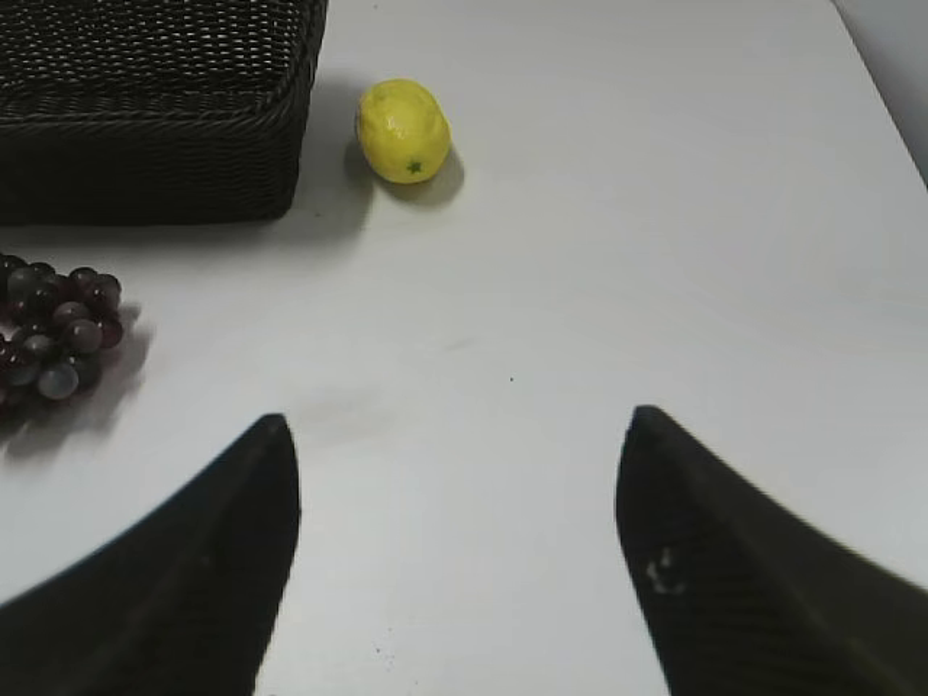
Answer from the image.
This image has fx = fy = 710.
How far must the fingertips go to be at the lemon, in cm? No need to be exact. 39 cm
